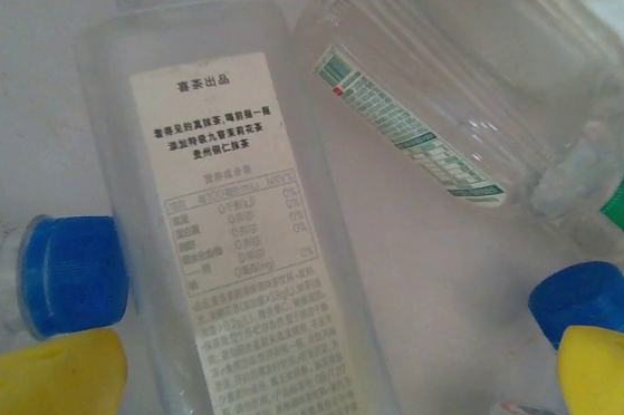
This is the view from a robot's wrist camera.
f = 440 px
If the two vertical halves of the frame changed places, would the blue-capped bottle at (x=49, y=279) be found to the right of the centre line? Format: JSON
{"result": "yes"}
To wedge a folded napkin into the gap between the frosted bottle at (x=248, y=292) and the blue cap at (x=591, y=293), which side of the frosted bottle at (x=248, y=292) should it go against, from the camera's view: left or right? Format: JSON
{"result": "right"}
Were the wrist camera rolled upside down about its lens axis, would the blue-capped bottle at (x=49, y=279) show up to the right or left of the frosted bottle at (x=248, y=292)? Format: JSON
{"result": "right"}
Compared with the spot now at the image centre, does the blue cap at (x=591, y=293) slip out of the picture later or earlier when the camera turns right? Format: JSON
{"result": "later"}
